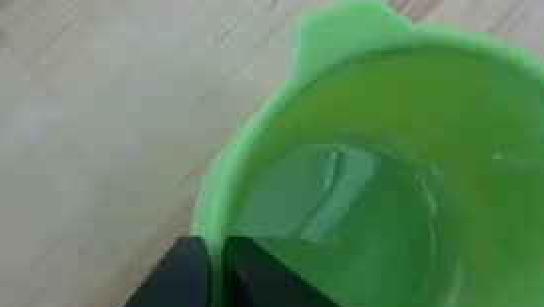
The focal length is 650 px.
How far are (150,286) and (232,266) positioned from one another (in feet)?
0.05

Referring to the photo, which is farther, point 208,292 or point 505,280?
point 505,280

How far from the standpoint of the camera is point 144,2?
0.15 meters

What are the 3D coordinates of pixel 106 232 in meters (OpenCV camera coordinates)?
(-0.039, 0.018, 0.147)

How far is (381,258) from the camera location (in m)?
0.16

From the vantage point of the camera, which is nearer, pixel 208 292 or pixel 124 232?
pixel 208 292

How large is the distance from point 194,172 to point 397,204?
0.157ft

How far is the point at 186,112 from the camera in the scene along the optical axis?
0.15m

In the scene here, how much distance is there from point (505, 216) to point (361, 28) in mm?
56

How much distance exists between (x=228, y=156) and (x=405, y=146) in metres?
0.06

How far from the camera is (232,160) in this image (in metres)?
0.11

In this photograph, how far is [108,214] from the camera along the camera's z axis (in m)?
0.15

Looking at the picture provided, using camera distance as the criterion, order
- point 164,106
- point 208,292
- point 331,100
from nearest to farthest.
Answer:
point 208,292
point 331,100
point 164,106

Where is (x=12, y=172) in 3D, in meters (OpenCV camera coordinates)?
(-0.060, 0.004, 0.142)

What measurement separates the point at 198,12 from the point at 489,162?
7.4 cm

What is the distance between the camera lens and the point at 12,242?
14.1cm

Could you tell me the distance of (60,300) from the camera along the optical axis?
14.2 cm

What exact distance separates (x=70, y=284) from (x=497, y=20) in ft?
0.42

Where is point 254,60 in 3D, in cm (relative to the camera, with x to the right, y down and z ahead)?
(-0.5, -2.3, 16.1)

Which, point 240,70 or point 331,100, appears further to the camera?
point 240,70

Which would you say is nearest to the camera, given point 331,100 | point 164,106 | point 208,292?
point 208,292

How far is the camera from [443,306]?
0.15 meters

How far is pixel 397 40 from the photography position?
0.379 ft
